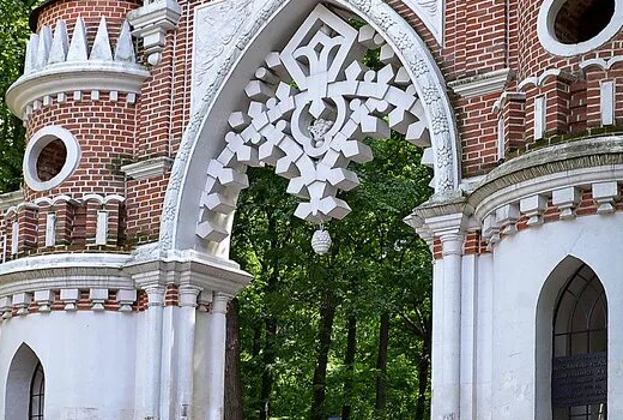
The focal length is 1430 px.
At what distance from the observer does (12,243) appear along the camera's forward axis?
18.9 metres

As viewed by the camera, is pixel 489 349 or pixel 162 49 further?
pixel 162 49

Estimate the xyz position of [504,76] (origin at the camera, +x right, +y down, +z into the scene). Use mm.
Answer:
(2013, -1390, 14793)

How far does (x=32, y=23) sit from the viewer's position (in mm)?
19788

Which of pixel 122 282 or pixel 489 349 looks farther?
pixel 122 282

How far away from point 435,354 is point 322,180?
10.4 ft

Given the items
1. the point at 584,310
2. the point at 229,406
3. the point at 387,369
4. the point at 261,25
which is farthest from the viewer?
the point at 387,369

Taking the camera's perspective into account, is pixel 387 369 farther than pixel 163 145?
Yes

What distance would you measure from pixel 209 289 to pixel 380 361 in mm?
12802

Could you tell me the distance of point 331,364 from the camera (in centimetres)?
3371

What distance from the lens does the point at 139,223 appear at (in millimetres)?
18274

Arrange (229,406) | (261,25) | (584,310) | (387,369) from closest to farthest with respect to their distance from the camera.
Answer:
(584,310)
(261,25)
(229,406)
(387,369)

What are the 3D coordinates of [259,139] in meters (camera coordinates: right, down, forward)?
(-0.64, -0.86, 17.53)

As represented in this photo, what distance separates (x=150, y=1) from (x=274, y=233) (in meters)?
10.7

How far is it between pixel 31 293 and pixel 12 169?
8.60 meters

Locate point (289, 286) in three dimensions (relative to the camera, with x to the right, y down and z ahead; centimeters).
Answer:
(-43, 148, 2797)

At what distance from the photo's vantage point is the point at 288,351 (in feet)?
100

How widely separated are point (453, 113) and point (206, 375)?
4.99 metres

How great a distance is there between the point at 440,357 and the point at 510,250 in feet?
4.65

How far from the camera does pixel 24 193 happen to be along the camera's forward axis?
19178mm

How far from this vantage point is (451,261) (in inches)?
572

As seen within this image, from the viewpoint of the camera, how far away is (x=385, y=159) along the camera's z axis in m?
27.4

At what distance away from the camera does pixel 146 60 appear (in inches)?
734
